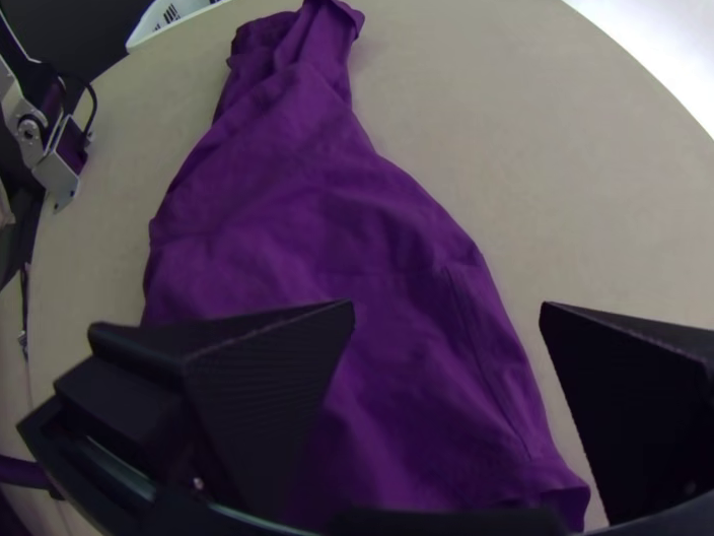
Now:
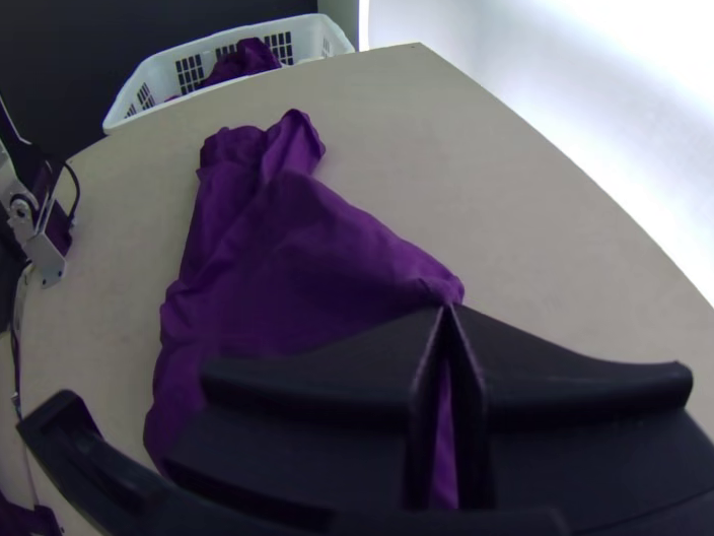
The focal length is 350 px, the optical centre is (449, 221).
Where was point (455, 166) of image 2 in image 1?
[523, 56]
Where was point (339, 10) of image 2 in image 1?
out of view
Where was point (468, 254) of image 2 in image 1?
[543, 143]
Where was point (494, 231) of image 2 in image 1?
[570, 123]
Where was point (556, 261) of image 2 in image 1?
[638, 163]
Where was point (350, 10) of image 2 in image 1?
out of view
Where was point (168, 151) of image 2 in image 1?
[196, 53]
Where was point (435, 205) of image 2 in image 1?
[504, 91]
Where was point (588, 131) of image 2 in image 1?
[658, 43]
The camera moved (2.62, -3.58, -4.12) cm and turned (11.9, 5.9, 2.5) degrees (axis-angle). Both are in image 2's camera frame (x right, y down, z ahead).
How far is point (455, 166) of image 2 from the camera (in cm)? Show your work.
In image 1: (523, 56)
Lens distortion: too large to triangulate
Depth: about 38.5 cm
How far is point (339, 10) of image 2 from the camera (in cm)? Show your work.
In image 1: out of view, so can't triangulate
Depth: about 104.6 cm
